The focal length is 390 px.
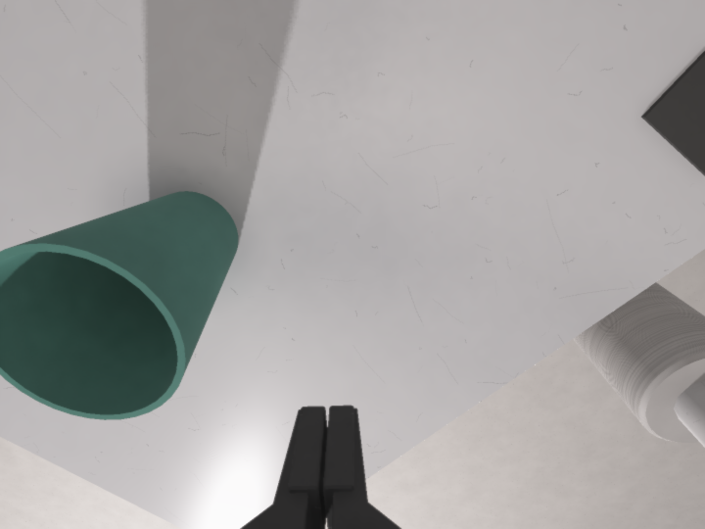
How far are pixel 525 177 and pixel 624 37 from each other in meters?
0.081

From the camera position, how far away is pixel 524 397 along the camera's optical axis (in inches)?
44.43

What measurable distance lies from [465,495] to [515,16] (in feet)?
4.850

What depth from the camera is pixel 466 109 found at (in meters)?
0.217

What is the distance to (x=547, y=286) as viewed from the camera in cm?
26.3

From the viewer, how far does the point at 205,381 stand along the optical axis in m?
0.307

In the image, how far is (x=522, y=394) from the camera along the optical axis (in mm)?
1124

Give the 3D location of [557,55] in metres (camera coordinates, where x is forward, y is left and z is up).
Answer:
(0.204, -0.108, 0.110)

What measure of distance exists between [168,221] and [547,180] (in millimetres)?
212

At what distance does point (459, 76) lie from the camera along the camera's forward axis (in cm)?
21.0

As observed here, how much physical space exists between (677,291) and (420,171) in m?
1.070

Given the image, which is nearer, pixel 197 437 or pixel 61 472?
pixel 197 437

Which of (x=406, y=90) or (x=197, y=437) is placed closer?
(x=406, y=90)

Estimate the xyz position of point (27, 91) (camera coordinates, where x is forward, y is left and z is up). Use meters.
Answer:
(0.218, 0.182, 0.097)

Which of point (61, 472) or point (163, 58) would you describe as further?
point (61, 472)

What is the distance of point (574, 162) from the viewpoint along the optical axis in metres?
0.228

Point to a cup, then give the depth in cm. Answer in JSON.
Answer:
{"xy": [104, 320], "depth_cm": 20.2}

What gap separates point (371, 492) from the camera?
1.328 meters
